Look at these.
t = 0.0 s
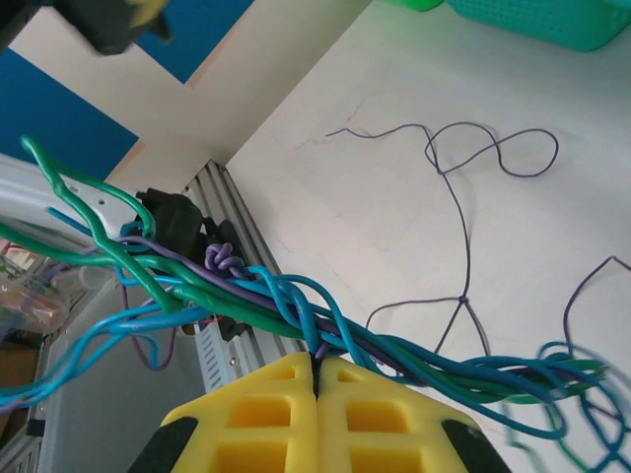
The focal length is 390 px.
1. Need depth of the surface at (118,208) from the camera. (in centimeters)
40.6 cm
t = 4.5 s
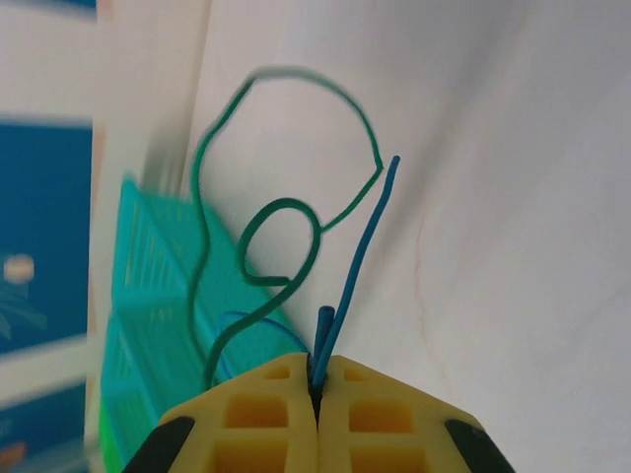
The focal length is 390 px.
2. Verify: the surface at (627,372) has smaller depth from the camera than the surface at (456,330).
yes
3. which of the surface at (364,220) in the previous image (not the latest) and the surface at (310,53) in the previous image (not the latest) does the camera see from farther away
the surface at (310,53) in the previous image (not the latest)
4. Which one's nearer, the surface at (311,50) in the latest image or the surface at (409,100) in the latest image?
the surface at (409,100) in the latest image
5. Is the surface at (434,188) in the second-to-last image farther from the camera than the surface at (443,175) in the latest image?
yes
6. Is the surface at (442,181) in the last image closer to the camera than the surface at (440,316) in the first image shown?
yes
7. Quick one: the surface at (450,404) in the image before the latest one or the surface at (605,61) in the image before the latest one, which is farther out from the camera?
the surface at (605,61) in the image before the latest one
